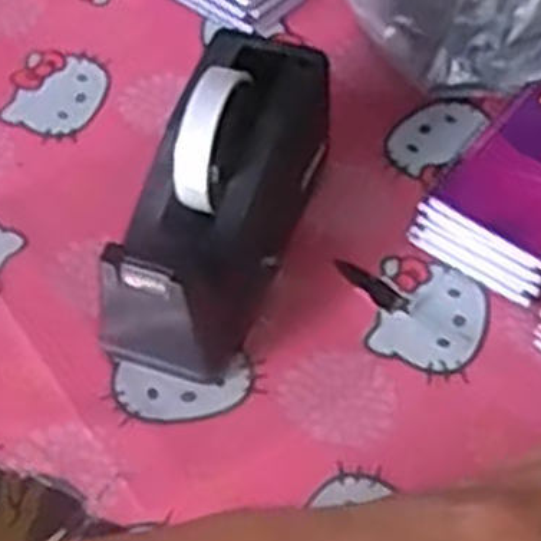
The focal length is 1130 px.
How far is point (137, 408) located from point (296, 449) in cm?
9.8

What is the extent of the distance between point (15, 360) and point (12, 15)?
0.327 metres

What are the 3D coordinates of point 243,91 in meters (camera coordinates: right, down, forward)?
(-0.016, -0.106, 0.678)

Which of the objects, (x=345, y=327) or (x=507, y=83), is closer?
(x=345, y=327)

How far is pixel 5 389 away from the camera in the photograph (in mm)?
671

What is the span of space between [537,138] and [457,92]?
0.078 meters

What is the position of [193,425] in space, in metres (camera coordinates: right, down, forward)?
(-0.045, 0.090, 0.651)

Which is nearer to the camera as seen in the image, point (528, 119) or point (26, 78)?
point (528, 119)

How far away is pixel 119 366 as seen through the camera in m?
0.675

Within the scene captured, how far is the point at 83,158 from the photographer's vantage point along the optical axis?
792 mm

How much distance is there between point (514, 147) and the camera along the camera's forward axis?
71.5 centimetres

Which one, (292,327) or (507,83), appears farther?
(507,83)

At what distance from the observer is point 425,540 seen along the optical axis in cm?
35.1

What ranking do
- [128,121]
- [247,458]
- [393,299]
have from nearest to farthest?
[247,458] → [393,299] → [128,121]

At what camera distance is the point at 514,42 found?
744 mm

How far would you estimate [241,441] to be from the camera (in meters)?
0.643

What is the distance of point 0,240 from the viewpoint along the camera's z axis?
746 mm

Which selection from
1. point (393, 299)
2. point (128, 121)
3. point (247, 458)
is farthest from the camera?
point (128, 121)

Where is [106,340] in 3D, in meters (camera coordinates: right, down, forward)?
(-0.099, 0.043, 0.680)

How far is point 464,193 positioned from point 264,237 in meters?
0.123

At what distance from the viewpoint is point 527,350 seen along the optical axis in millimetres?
675

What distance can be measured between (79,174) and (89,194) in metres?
0.020

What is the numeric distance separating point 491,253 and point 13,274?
303mm
